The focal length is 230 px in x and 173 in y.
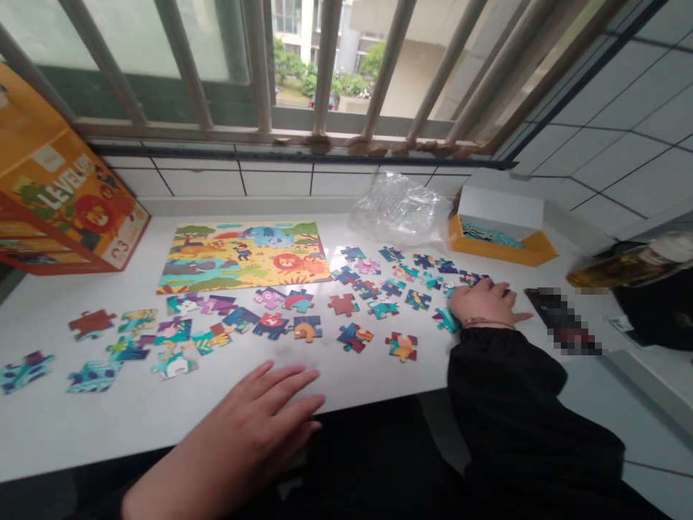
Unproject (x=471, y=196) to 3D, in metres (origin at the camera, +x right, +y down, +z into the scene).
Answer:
(0.324, -0.223, 0.638)

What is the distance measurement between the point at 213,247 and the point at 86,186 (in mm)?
215

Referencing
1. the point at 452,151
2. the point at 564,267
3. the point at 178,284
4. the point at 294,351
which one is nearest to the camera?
the point at 294,351

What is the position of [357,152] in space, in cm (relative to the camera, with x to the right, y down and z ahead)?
(2.0, -29.6, 48.4)

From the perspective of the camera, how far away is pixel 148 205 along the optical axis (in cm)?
47.4

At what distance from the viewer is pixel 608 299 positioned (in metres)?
0.561

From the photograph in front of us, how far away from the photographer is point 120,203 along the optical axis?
393 millimetres

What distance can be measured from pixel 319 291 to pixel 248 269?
15.0cm

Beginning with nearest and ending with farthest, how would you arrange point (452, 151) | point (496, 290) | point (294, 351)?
1. point (294, 351)
2. point (496, 290)
3. point (452, 151)

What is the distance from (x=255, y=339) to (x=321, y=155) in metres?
0.477

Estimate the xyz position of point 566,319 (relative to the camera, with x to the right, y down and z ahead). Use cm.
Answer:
(41.5, 15.2, 47.4)

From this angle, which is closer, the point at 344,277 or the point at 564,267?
the point at 344,277

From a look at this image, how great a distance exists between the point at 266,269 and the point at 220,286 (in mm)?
91

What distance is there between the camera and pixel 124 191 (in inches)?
15.78

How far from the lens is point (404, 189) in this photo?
50.8 cm

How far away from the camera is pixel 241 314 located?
1.215 feet

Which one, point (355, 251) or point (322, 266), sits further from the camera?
point (355, 251)

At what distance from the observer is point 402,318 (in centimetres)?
42.8

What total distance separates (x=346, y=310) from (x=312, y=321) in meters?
0.067

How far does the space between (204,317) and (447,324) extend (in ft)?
1.374

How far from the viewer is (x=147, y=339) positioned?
1.034 ft

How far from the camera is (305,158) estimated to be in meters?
0.471
